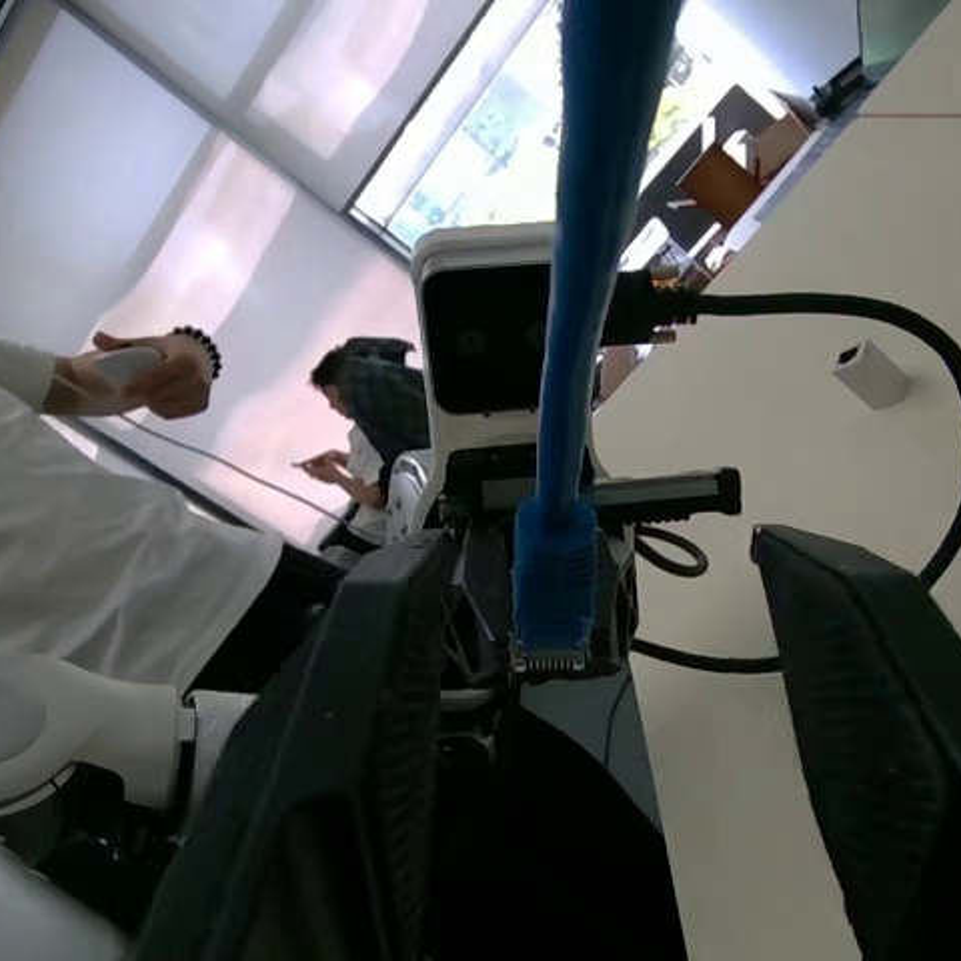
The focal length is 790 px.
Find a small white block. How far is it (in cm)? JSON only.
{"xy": [871, 373], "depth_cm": 39.5}
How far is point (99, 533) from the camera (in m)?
0.91
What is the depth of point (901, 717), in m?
0.07
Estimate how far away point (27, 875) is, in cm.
30.6
